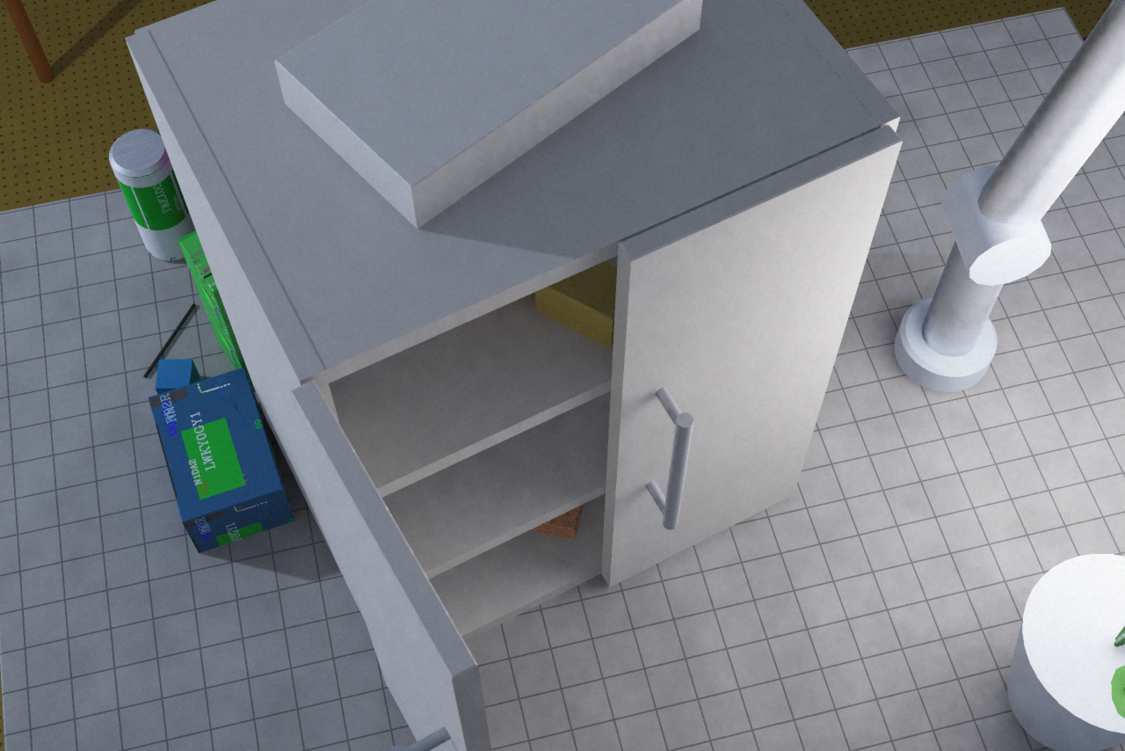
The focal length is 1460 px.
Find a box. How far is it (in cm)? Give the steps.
Pixel: (220, 460)
Edge pixels: (194, 382), (243, 537)
Span in pixels = sqrt((243 - 194)**2 + (537 - 382)**2) = 163 px
Real span ~ 13.7 cm
Depth = focal length * real span / span in pixels = 1460 * 13.7 / 163 = 122.7 cm
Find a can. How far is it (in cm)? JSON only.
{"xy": [151, 192], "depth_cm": 127.4}
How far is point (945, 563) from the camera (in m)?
1.212
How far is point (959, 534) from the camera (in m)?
1.225
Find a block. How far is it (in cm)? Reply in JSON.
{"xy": [175, 374], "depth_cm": 127.2}
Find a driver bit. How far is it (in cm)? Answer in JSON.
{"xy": [169, 340], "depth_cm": 132.0}
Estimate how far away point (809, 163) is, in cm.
82.9
